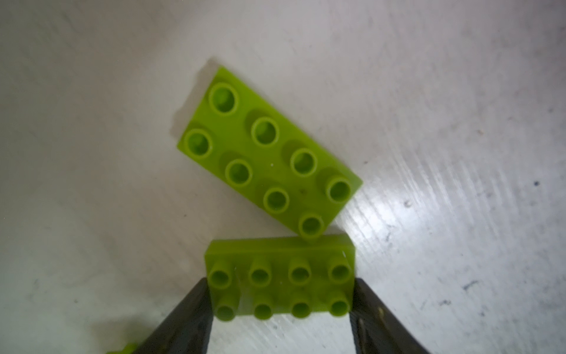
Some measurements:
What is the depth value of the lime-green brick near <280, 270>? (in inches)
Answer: 3.3
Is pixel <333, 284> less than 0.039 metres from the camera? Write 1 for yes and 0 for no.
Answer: 0
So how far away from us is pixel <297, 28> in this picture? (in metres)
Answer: 0.068
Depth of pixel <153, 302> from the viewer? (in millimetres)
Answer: 98
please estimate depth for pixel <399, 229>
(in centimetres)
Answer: 8.8
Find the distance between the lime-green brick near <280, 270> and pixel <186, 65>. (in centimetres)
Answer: 8.3
